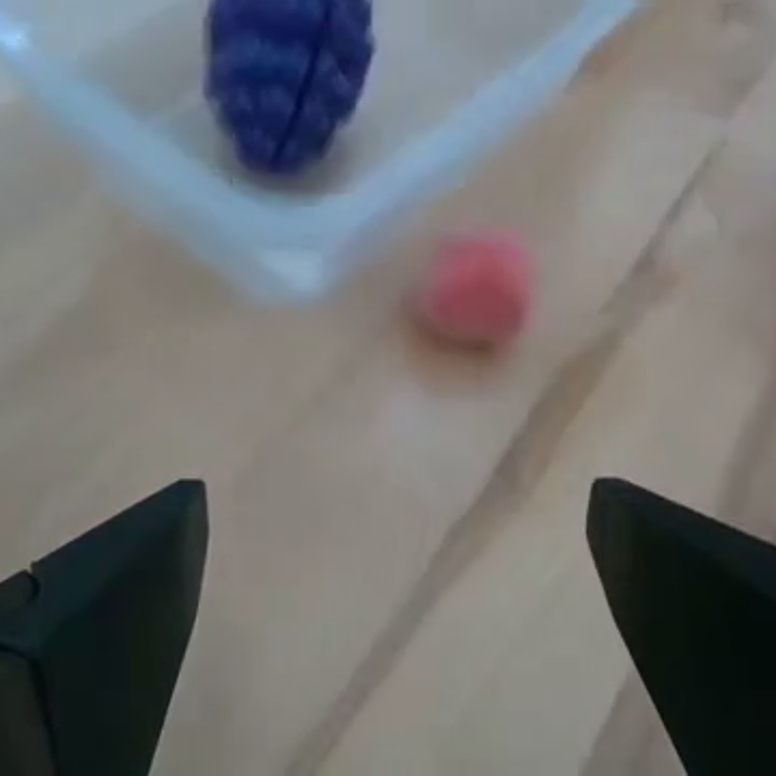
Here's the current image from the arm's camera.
wrist cam: the purple bumpy grape-like fruit above or below the jaws' center line, how far
Measure in centimeters.
Answer: 7.9 cm up
How far must the jaws travel forward to reach the level of the purple bumpy grape-like fruit (centimeters)?
Answer: 10.8 cm
Does the end effector need a leftward or rightward shift to align with the purple bumpy grape-like fruit?
Answer: left
